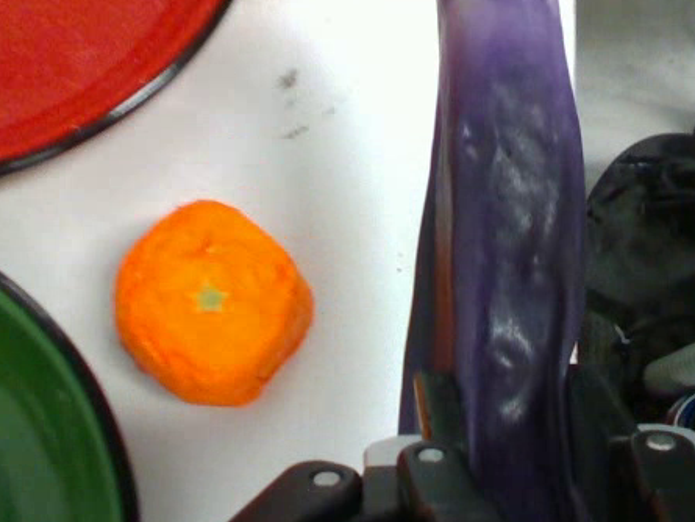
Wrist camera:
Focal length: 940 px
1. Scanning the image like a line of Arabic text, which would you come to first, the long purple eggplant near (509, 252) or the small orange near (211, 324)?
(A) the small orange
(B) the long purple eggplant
(B) the long purple eggplant
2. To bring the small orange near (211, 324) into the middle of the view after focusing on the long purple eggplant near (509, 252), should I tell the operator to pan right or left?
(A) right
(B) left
(B) left
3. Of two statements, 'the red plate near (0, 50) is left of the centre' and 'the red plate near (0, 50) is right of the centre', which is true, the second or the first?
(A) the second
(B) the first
(B) the first
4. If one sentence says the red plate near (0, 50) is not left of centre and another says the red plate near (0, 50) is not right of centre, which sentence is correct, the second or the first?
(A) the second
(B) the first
(A) the second
